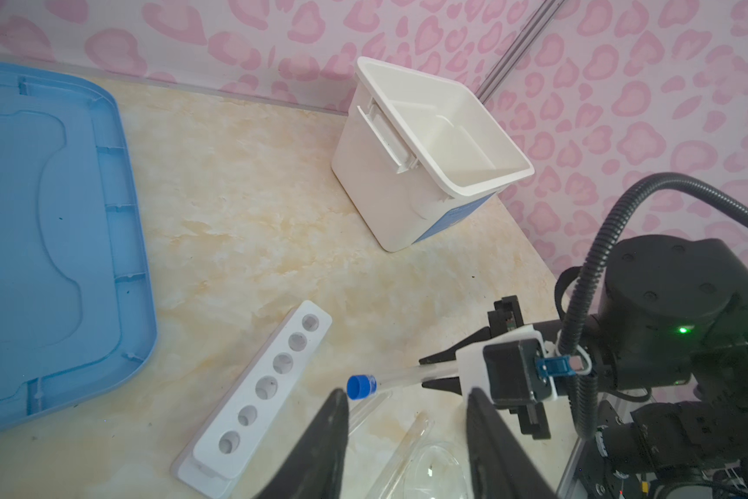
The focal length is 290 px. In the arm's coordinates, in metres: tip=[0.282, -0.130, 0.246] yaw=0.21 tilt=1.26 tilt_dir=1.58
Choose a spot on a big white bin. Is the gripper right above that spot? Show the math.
Big white bin: at (426, 156)
Where the gripper would land: (250, 481)
Offset right in the image ≈ 0.074 m
Offset up in the image ≈ 0.278 m
Image right, in the arm's axes = (cos(yaw), sin(yaw)) = (cos(0.21), sin(0.21)) = (0.978, 0.208)
Image up, in the arm's axes = (-sin(yaw), cos(yaw)) = (-0.208, 0.978)
Move = offset right · image right + offset up · image up = 0.074 · (0.978, 0.208) + 0.278 · (-0.208, 0.978) = (0.015, 0.287) m
New position = tip + move = (0.282, -0.130) + (0.015, 0.287) = (0.297, 0.157) m
Distance to move = √(0.015² + 0.287²) = 0.287 m
Lined up (within 0.02 m)? 0.287 ≥ 0.02, so no
